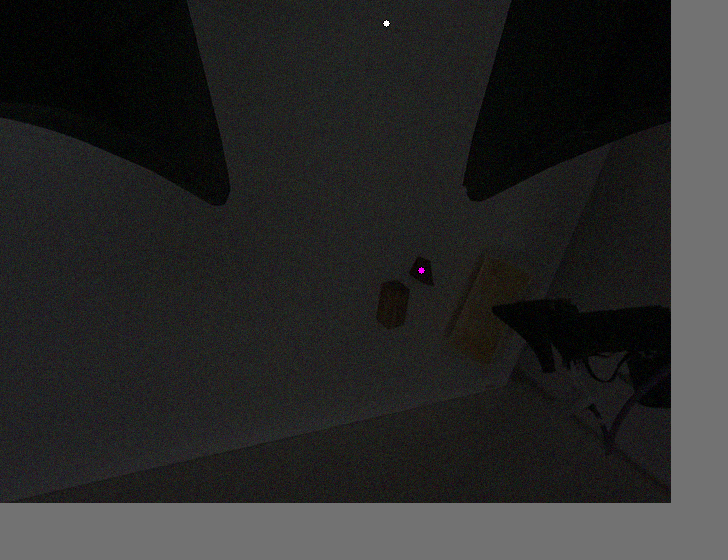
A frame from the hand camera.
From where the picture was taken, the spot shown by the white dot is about 42.7 centimetres away.
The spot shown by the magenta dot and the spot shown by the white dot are 32.0 centimetres apart.
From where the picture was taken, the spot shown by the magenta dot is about 59.1 centimetres away.
